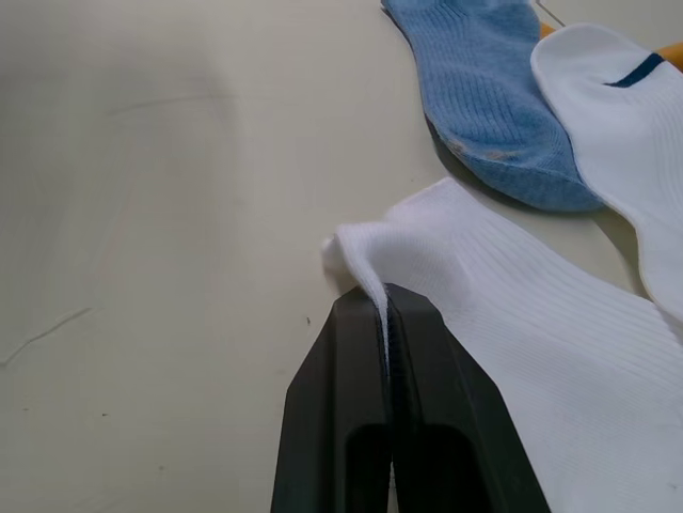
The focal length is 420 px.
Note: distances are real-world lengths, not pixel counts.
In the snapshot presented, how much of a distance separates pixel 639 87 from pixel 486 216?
114 mm

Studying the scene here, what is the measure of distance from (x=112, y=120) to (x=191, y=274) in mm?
77

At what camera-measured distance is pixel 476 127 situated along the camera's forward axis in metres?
0.16

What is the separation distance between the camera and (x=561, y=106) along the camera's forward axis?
0.17 meters

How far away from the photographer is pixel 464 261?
11.7 cm

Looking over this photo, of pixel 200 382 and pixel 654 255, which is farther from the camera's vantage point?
pixel 654 255

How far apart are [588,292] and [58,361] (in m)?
0.14

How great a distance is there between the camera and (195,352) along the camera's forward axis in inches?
3.90

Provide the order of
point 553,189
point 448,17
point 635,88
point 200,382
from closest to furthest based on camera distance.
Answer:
point 200,382
point 553,189
point 635,88
point 448,17

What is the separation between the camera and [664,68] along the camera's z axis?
0.18 m

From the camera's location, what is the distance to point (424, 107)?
177mm

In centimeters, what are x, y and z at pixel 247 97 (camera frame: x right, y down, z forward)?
(-3.8, -6.4, 16.9)

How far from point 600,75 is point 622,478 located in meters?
0.17

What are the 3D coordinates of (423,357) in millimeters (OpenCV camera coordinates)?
(13, 16, 67)

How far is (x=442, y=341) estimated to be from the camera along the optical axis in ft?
0.23

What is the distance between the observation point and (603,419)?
9.5cm

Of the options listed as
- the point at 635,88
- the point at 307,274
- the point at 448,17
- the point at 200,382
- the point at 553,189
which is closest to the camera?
the point at 200,382

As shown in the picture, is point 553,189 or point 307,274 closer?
point 307,274

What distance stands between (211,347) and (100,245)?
4.6cm

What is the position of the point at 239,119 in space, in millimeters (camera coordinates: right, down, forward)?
(-39, -52, 160)

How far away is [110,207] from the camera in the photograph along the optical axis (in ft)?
0.41

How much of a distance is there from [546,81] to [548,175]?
0.212 feet

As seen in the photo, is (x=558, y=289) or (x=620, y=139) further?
(x=620, y=139)
